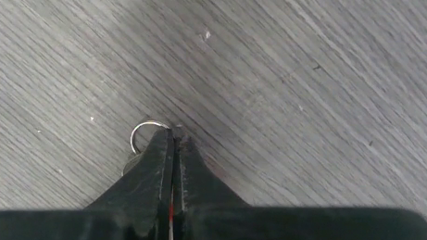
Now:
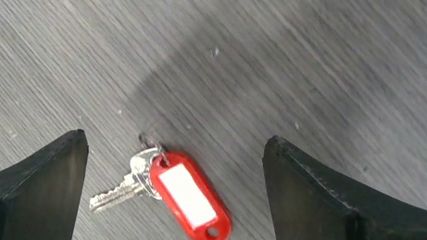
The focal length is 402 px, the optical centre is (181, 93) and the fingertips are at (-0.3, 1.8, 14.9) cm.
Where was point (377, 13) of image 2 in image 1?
out of view
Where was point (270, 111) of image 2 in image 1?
[270, 95]
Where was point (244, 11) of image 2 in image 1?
out of view
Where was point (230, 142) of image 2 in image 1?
[231, 137]
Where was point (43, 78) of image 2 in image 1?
out of view
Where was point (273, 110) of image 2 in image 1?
[273, 93]
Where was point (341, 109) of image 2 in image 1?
[346, 85]
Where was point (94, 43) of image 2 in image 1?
[49, 37]
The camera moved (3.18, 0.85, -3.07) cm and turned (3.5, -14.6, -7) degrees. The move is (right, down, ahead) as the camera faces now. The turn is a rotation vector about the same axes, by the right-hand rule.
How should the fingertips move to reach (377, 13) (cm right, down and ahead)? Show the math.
In image 1: out of view, so can't triangulate
Depth by eye ≈ 14.7 cm
Right of the camera = (x − centre x) × depth / focal length = (377 − 181) × 14.7 / 402 = 7.2 cm
Down from the camera = (y − centre y) × depth / focal length = (13 − 93) × 14.7 / 402 = -2.9 cm
From the fingertips = (right, down, depth) − fingertips = (7.2, -2.9, 14.7) − (-0.3, 1.8, 14.9) = (7.5, -4.7, -0.2) cm
Would the fingertips close on that exact spot? no
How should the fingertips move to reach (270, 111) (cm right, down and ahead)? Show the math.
In image 1: (270, 95)
Lens distortion: small
With the camera's turn undone = (270, 95) rotated by (-3.5, 14.6, 7) degrees = (384, 140)
Disparity in x = 384 − 270 = 114 px
Pixels from centre = 384 − 181 = 203 px
Depth = (focal length × move right − pixels from centre × move ahead) / disparity = (402 × 3.18 − 203 × (-3.07)) / 114 = (1278.36 − (-623.21)) / 114 = 1901.57 / 114 = 16.7 cm
Right of the camera = (x − centre x) × depth / focal length = (270 − 181) × 16.7 / 402 = 3.7 cm
Down from the camera = (y − centre y) × depth / focal length = (111 − 93) × 16.7 / 402 = 0.7 cm
From the fingertips = (right, down, depth) − fingertips = (3.7, 0.7, 16.7) − (-0.3, 1.8, 14.9) = (4.0, -1.1, 1.8) cm
Would the fingertips close on that exact spot? no
